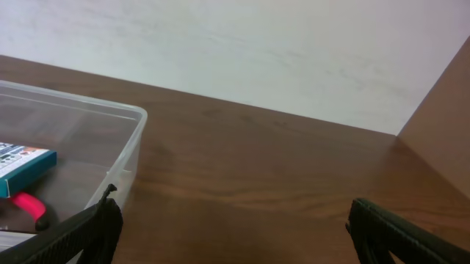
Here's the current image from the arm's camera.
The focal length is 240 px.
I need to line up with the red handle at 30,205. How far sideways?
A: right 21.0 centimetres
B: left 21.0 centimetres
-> B: left 21.0 centimetres
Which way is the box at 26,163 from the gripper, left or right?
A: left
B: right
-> A: left
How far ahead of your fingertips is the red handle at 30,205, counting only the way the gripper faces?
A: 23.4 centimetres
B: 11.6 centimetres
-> B: 11.6 centimetres
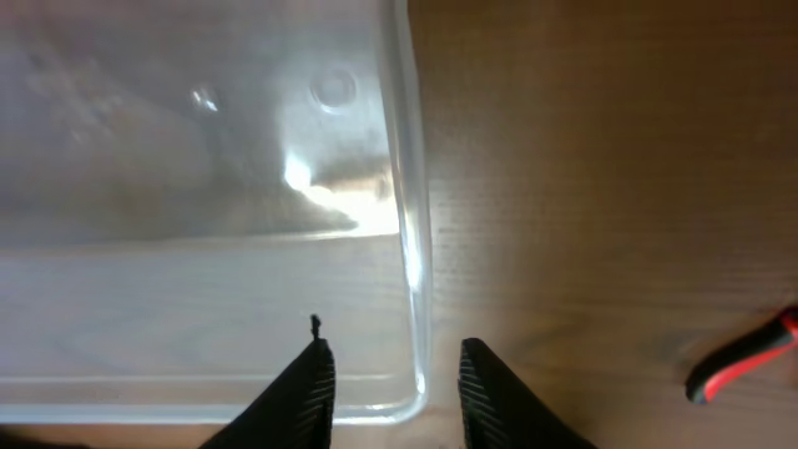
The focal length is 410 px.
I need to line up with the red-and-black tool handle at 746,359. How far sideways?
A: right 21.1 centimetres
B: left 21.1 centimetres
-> A: right 21.1 centimetres
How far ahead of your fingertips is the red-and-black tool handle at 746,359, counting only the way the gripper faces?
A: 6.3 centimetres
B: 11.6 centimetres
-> B: 11.6 centimetres
